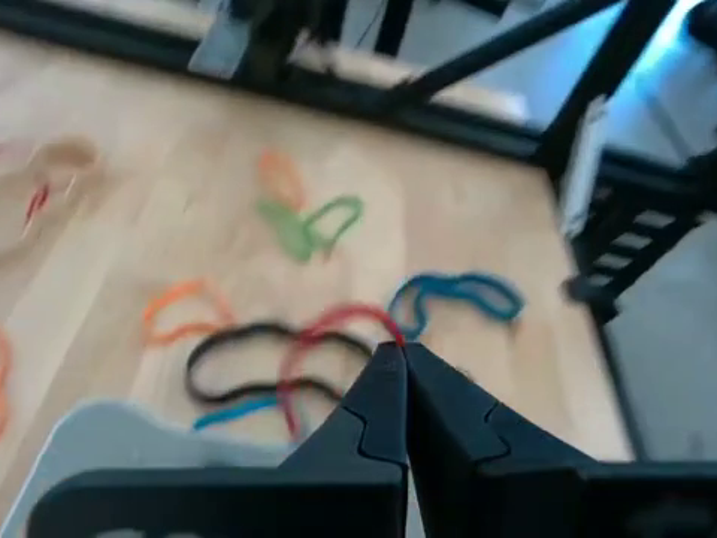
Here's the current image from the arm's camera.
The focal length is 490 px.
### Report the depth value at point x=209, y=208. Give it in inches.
17.0 in

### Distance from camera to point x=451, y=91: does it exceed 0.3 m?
Yes

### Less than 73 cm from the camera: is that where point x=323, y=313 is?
Yes

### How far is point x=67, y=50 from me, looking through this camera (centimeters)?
52.6 cm

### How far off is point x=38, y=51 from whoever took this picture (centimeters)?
51.2 cm

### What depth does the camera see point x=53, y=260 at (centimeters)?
35.8 cm

